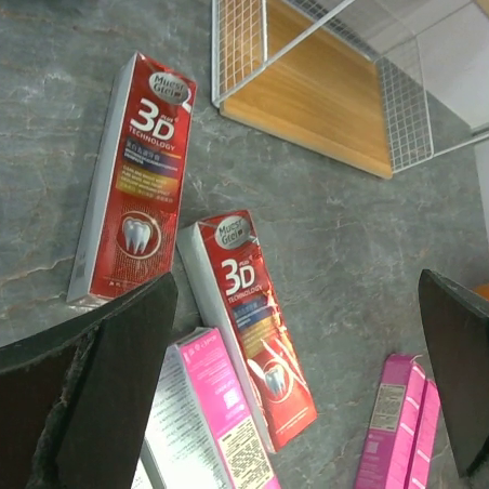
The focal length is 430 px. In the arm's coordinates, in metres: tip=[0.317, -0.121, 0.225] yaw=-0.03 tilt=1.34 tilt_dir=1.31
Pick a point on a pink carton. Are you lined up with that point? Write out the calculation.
Pink carton: pixel (383, 470)
Going straight down, the gripper lands at: (85, 337)
Offset right in the image ≈ 0.302 m
Offset up in the image ≈ -0.112 m
Image right, in the arm's axes = (cos(yaw), sin(yaw)) = (cos(-0.03), sin(-0.03)) = (1.000, -0.030)
Image up, in the arm's axes = (-sin(yaw), cos(yaw)) = (0.030, 1.000)
Move = offset right × image right + offset up × image up = 0.302 × (1.000, -0.030) + (-0.112) × (0.030, 1.000) = (0.299, -0.121) m
New position = tip + move = (0.317, -0.121) + (0.299, -0.121) = (0.616, -0.242) m
Distance to move = √(0.299² + (-0.121)²) = 0.323 m
Lined up (within 0.02 m)? 0.323 ≥ 0.02, so no
